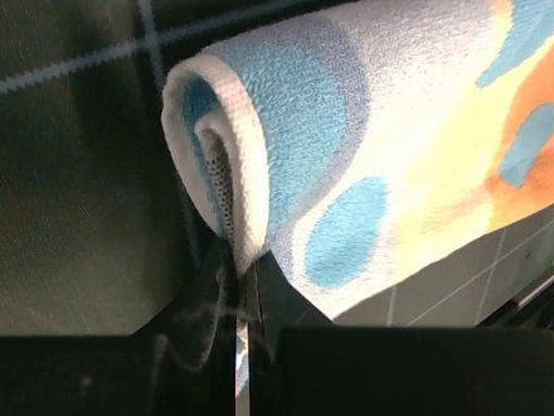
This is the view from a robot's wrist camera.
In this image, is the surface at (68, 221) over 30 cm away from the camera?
no

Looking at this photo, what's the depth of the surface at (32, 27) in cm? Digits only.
10.5

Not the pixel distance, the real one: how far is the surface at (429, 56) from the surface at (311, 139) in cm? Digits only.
4.8

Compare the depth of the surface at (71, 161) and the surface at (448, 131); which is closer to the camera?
surface at (71, 161)

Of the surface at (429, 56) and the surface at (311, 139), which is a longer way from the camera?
surface at (429, 56)

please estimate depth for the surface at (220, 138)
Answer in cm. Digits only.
11.1

